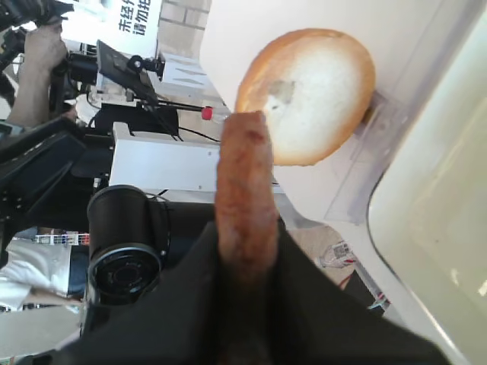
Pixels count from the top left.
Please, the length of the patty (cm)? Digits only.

4.7

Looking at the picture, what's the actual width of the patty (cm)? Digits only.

1.4

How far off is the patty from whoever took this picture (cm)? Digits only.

9.0

